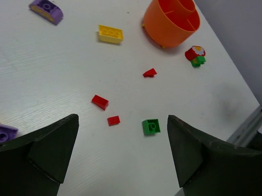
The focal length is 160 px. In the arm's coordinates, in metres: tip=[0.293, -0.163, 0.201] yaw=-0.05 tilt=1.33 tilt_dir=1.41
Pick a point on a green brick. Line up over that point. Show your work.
Green brick: pixel (151, 126)
Spot straight below the gripper: (83, 144)
Gap right in the image ≈ 0.148 m
Gap up in the image ≈ 0.051 m
Image right, in the arm's axes = (cos(yaw), sin(yaw)) = (cos(-0.05), sin(-0.05)) = (0.999, -0.050)
Image up, in the arm's axes = (-sin(yaw), cos(yaw)) = (0.050, 0.999)
Move = gap right × image right + gap up × image up = 0.148 × (0.999, -0.050) + 0.051 × (0.050, 0.999) = (0.150, 0.044) m
New position = tip + move = (0.293, -0.163) + (0.150, 0.044) = (0.443, -0.119) m
Distance to move = √(0.150² + 0.044²) = 0.156 m
Lined up before the move (within 0.02 m)? 0.156 ≥ 0.02, so no
